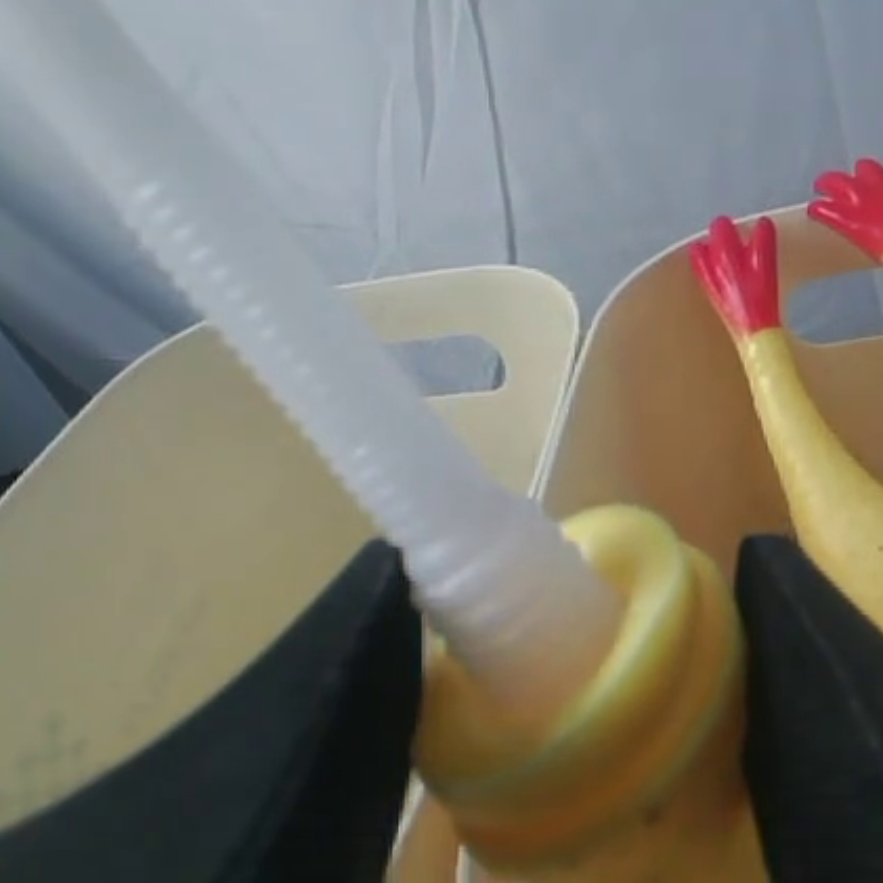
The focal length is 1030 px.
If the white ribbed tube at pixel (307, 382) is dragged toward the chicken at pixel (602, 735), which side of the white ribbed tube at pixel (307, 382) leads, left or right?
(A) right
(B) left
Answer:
(A)
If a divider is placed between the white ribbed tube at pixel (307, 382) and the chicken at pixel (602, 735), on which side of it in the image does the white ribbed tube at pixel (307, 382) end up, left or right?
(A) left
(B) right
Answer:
(A)
